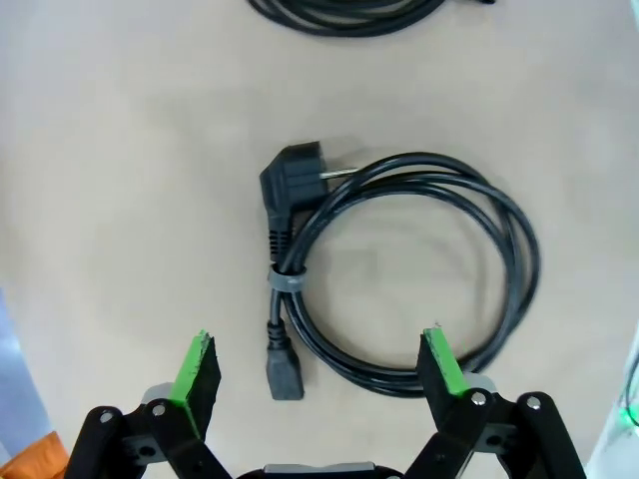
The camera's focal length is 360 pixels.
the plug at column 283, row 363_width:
20 millimeters
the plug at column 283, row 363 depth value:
226 millimeters
